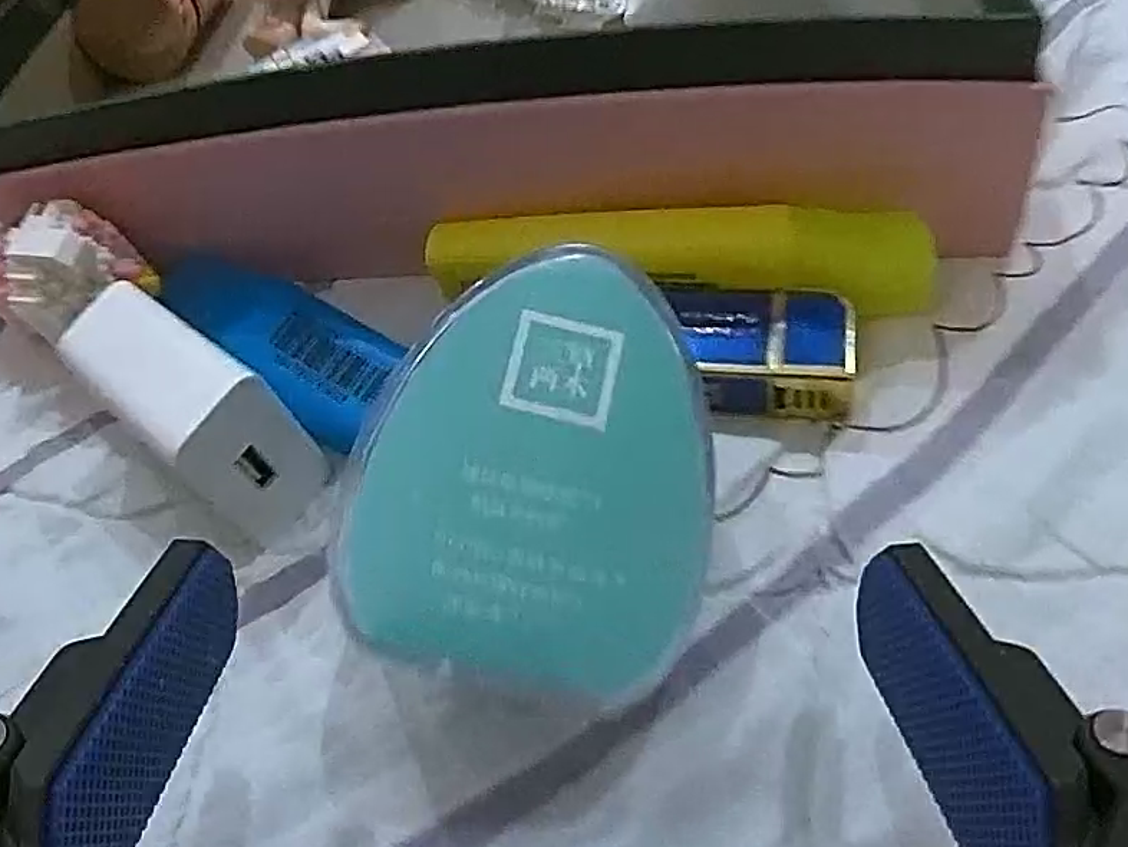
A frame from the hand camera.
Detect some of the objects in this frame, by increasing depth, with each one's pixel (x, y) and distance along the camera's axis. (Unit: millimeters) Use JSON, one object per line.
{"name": "teal egg-shaped container", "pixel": [528, 508], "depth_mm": 118}
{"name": "white usb charger", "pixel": [223, 432], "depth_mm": 147}
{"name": "yellow highlighter", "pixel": [883, 261], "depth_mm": 158}
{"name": "blue tube", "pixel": [326, 366], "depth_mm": 174}

